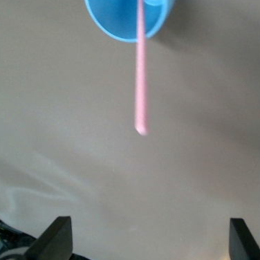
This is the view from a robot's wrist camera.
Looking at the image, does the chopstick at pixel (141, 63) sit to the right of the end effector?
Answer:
Nope
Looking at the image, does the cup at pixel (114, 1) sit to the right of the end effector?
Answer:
Nope
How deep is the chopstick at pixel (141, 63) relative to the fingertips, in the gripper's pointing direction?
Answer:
9.4 centimeters
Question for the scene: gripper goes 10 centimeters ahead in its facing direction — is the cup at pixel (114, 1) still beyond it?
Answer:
Yep
